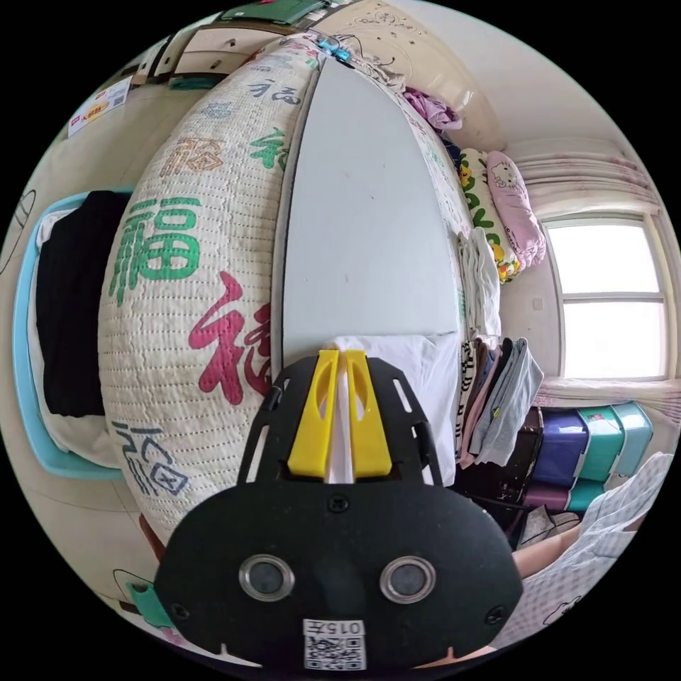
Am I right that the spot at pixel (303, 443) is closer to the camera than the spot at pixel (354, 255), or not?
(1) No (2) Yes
2
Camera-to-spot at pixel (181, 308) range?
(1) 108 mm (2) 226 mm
1
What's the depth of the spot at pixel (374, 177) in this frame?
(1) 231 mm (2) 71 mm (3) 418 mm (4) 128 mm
1
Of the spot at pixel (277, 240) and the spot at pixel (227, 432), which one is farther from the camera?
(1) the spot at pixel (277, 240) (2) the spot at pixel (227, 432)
1
